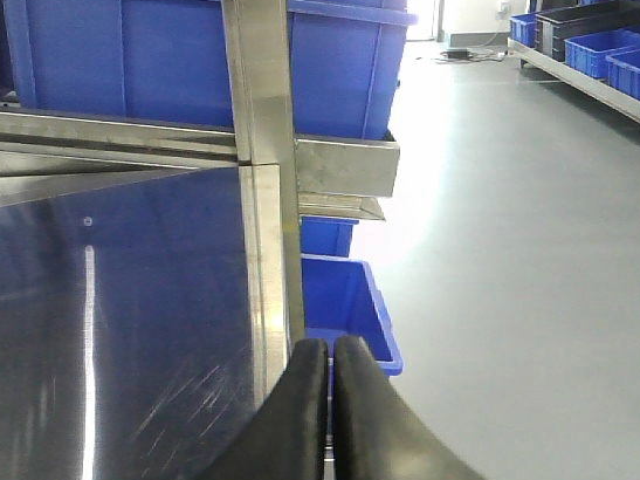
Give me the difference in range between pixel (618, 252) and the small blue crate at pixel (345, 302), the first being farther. 2.8 feet
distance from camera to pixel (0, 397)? 1.1 feet
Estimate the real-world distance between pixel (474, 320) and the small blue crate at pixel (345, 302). 2.3 feet
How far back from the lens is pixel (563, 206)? 7.4 feet
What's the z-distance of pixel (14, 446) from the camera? 1.0 feet
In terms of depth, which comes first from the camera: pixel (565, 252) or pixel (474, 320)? Pixel (474, 320)
